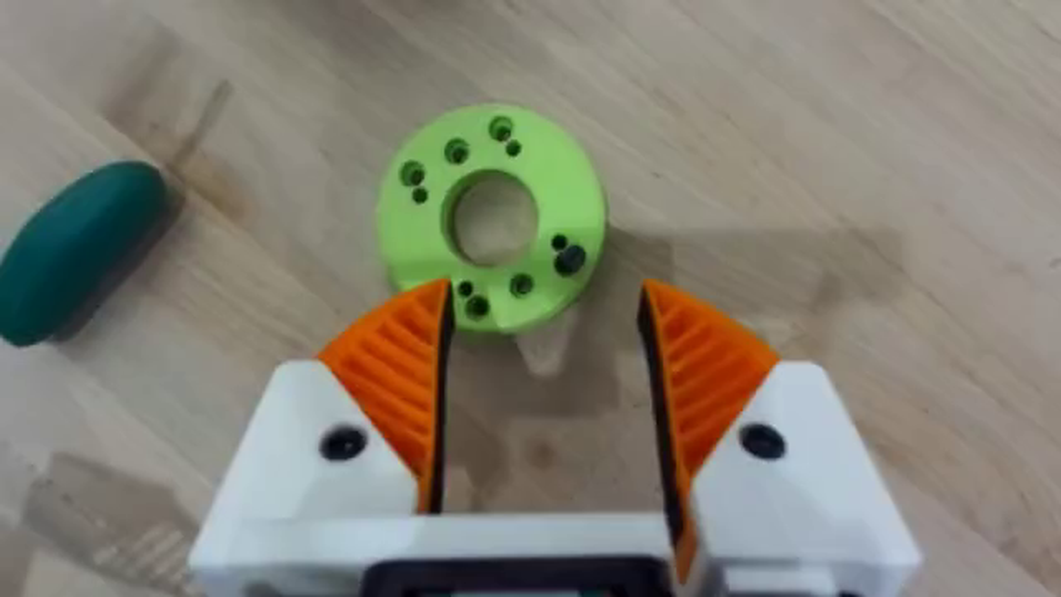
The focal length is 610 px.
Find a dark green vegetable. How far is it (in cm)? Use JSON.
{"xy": [75, 249], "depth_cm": 22.8}
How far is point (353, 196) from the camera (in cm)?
25.5
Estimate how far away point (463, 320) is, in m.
0.233
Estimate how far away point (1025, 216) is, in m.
0.240
